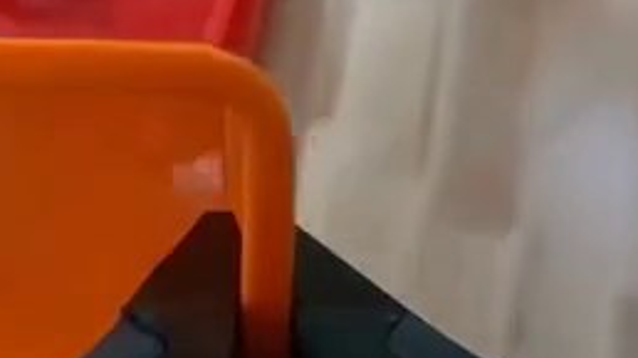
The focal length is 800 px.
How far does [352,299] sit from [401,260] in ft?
1.10

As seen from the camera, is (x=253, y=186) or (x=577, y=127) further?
(x=577, y=127)

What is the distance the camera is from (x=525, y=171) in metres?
0.41

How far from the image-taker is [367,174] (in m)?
0.42

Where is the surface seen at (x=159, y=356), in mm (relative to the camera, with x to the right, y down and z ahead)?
(-13, 15, 65)

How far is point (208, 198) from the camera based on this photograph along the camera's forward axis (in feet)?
0.50

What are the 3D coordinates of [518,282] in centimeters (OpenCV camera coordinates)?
(9.1, 4.8, 40.2)

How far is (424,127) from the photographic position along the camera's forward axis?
42.5 cm

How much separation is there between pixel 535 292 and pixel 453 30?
0.449 ft

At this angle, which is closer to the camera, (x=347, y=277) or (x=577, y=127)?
(x=347, y=277)

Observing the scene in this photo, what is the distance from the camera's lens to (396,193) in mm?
419

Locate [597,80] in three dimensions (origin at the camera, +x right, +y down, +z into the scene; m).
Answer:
(0.132, -0.049, 0.414)

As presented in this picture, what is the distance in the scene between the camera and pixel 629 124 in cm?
40.8

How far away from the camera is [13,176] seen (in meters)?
0.15

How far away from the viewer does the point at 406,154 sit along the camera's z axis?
0.42m

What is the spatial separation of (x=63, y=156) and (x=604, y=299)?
306mm

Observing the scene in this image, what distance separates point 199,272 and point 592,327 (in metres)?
0.34

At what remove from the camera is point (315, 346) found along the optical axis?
7.2cm

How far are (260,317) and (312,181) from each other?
34.9 centimetres
